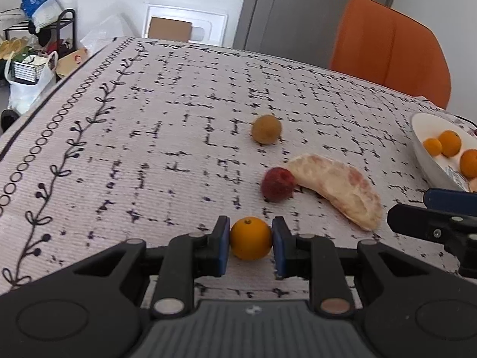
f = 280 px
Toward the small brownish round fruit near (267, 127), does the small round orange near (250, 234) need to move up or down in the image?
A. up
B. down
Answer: A.
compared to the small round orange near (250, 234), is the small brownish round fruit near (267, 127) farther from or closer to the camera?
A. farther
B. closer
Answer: A.
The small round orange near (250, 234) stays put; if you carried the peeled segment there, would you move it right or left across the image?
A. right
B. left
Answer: B.
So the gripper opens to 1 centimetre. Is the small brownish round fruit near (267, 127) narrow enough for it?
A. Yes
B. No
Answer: B.
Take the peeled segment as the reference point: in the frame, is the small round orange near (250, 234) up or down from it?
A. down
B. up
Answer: A.
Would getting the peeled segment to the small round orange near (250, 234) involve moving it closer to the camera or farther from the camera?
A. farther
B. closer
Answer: B.
